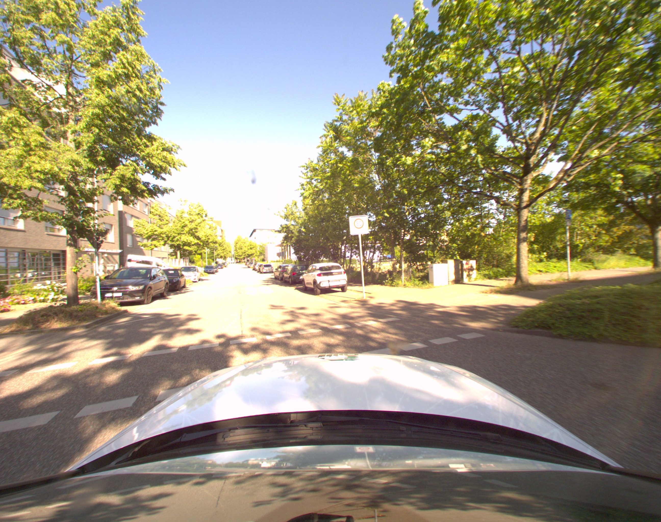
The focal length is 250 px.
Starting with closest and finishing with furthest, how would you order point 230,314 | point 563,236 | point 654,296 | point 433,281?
1. point 654,296
2. point 230,314
3. point 433,281
4. point 563,236

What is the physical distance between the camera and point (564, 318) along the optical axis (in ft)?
15.8

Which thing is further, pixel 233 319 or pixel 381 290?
pixel 381 290

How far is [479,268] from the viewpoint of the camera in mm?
12534

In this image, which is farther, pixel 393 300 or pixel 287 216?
pixel 287 216

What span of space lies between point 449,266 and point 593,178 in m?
7.55

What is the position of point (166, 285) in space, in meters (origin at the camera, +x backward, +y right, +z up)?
(-13.36, -9.11, -1.40)

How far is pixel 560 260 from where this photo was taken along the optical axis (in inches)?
615

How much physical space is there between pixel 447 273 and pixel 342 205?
833 centimetres

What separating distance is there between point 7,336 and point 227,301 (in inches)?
229

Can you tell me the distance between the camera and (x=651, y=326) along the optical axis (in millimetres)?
4213

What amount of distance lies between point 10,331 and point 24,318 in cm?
193

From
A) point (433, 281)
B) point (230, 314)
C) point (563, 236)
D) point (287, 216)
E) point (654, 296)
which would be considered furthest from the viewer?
point (287, 216)

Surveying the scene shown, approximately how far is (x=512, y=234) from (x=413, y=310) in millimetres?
15581

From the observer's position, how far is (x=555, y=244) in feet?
66.4

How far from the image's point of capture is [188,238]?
1984cm

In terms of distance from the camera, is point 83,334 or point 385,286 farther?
point 385,286

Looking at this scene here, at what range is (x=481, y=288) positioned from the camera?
9.60 m

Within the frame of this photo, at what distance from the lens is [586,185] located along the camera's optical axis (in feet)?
47.5

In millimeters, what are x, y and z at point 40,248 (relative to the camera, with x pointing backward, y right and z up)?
(-15903, -18938, 687)

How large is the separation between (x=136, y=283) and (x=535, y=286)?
15610mm

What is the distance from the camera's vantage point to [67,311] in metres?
6.92

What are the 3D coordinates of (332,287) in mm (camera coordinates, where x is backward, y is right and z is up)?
(-12311, -115, -1376)
